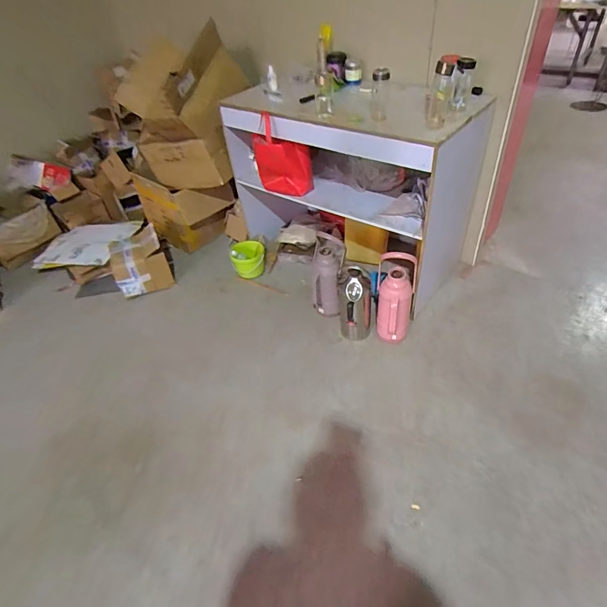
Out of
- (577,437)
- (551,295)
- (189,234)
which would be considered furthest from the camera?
(189,234)

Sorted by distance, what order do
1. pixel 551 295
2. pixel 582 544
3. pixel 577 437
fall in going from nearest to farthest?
1. pixel 582 544
2. pixel 577 437
3. pixel 551 295

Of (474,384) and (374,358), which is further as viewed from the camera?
(374,358)

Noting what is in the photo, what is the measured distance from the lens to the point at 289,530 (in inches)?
50.93

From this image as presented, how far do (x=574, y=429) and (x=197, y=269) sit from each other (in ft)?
6.365

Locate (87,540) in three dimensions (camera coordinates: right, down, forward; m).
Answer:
(-0.721, 0.798, 1.332)

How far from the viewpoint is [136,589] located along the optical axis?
48.44 inches

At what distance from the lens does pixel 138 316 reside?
2015 millimetres

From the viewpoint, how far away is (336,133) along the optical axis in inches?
65.65

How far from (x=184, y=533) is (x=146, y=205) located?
1744 mm

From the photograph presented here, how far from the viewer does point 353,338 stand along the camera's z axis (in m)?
1.845

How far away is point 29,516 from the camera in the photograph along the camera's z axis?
1.384 meters

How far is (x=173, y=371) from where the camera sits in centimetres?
177.2

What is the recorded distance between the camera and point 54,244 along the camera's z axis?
2.265 m

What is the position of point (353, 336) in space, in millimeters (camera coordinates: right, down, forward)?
(237, 160, 1843)

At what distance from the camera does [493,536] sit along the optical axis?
3.831 ft

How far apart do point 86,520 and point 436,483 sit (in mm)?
1217

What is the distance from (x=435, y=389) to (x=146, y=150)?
188.4 centimetres

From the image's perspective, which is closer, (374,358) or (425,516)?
(425,516)

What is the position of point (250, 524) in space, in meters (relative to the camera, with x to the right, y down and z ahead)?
(-0.176, 0.742, 1.306)

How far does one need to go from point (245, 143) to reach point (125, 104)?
1.014 meters

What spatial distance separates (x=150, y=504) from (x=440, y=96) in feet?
5.983

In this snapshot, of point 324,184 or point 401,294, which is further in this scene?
point 324,184
